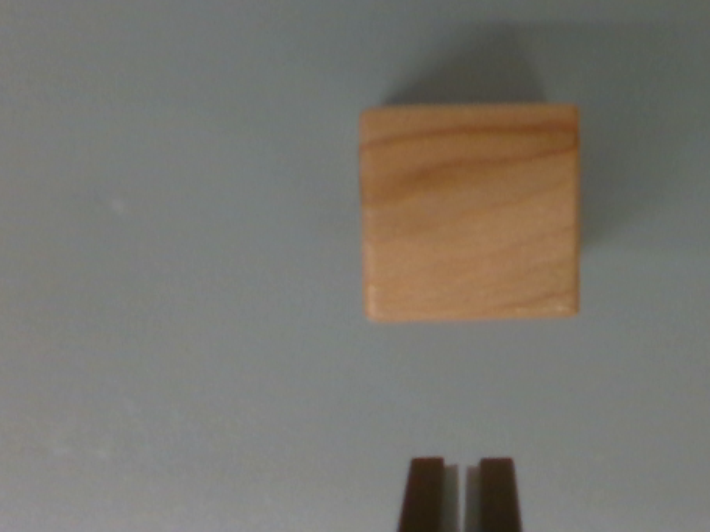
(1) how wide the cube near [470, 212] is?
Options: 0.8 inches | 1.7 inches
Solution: 1.7 inches
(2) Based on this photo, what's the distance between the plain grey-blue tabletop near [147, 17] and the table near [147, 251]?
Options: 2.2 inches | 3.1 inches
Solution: 2.2 inches
